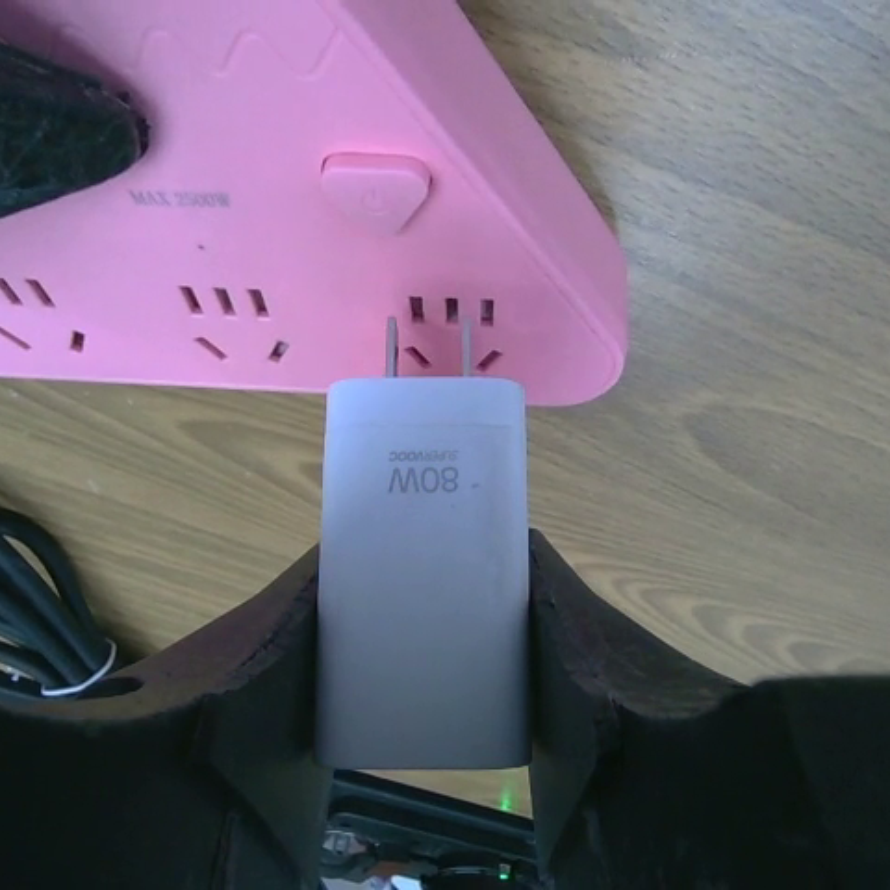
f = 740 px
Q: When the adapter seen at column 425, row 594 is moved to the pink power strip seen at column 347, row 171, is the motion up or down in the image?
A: Up.
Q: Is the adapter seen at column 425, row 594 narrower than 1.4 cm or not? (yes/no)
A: No.
